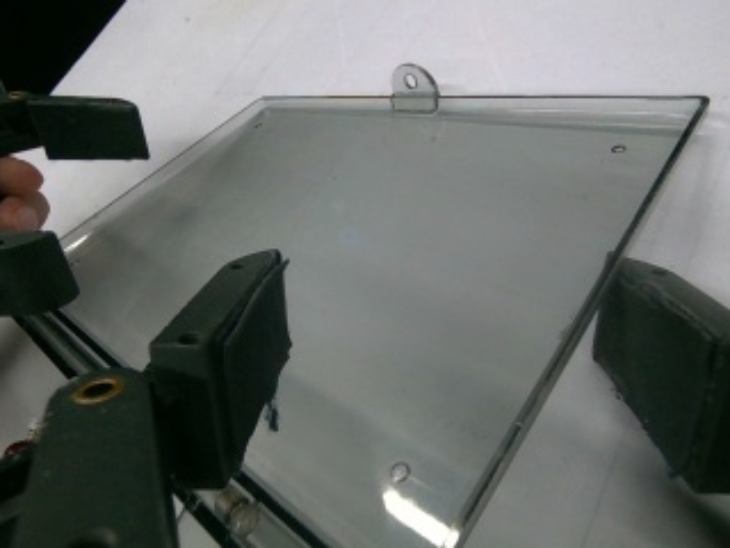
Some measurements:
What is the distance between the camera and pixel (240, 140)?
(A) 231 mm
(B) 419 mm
(A) 231 mm
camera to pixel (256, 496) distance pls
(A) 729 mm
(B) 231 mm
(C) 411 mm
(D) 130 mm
(D) 130 mm
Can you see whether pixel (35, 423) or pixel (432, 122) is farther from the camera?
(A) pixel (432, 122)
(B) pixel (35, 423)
(B) pixel (35, 423)
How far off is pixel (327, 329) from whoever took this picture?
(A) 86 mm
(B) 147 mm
(B) 147 mm
